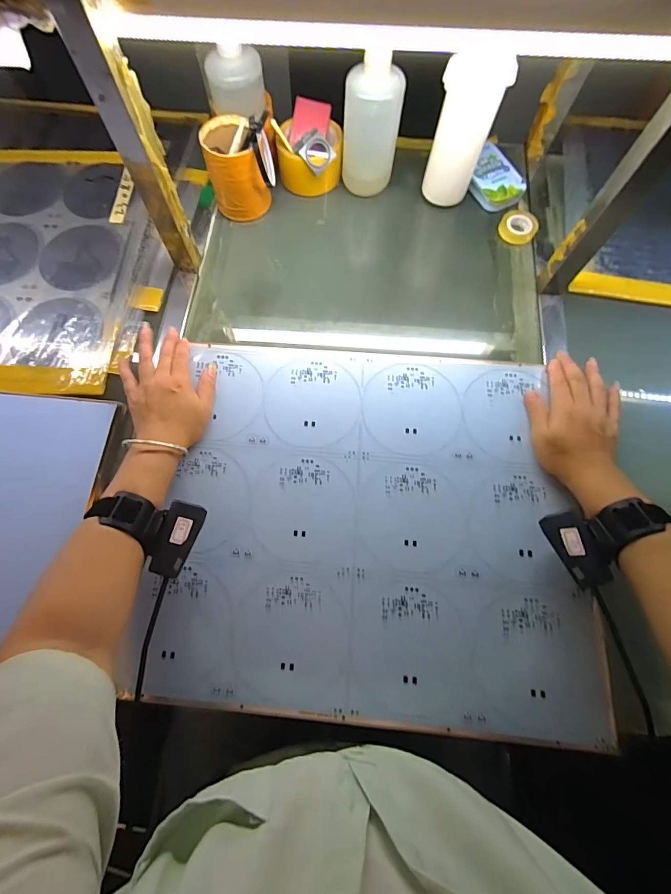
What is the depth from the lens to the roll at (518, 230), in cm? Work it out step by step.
Edge pixels: (497, 227), (538, 227)
True span across the line of sight ≈ 6.0 cm
Span in the image = 538 - 497 = 41 px
Focal length ≈ 400 px
Depth = focal length × true span / span in the image = 400 × 6.0 / 41 = 58.5 cm
